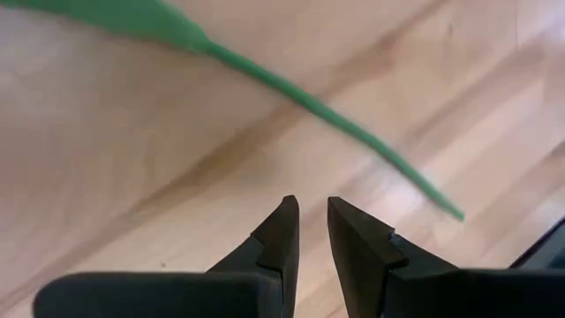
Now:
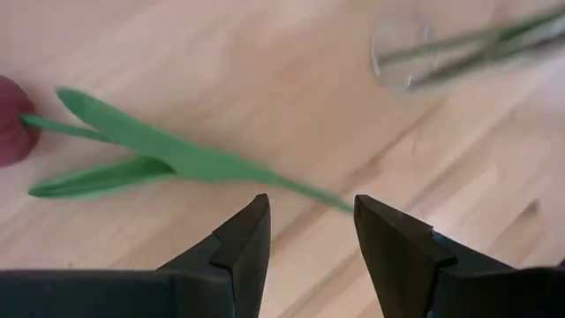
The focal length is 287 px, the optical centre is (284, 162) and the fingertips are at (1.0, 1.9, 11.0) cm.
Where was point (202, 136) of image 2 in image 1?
out of view
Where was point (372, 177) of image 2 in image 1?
[378, 71]
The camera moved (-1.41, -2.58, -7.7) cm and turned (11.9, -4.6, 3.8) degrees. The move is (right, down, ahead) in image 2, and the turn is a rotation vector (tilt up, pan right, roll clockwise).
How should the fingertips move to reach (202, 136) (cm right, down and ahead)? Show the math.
In image 1: out of view, so can't triangulate
Depth ≈ 15.7 cm
Right of the camera = (x - centre x) · depth / focal length = (202 - 284) · 15.7 / 287 = -4.5 cm
Down from the camera = (y - centre y) · depth / focal length = (136 - 162) · 15.7 / 287 = -1.4 cm
Offset = (right, down, depth) - fingertips = (-4.5, -1.4, 15.7) - (1.0, 1.9, 11.0) = (-5.5, -3.3, 4.7) cm
Between the fingers? no
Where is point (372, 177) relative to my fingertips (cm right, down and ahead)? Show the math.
In image 1: (378, 71)
Lens distortion: small
With the camera's turn undone = (378, 71) rotated by (-11.9, 4.6, -3.8) degrees = (395, 125)
Parallax in y = 125 - 177 = -52 px
Pixels from centre = 125 - 162 = -37 px
Depth = (focal length · move down - pixels from centre · move ahead) / parallax = (287 · (-2.58) - (-37) · (-7.7)) / (-52) = (-740.46 - 284.9) / (-52) = -1025.36 / (-52) = 19.7 cm
Right of the camera = (x - centre x) · depth / focal length = (372 - 284) · 19.7 / 287 = 6.0 cm
Down from the camera = (y - centre y) · depth / focal length = (177 - 162) · 19.7 / 287 = 1.0 cm
Offset = (right, down, depth) - fingertips = (6.0, 1.0, 19.7) - (1.0, 1.9, 11.0) = (5.0, -0.9, 8.7) cm
Between the fingers? no
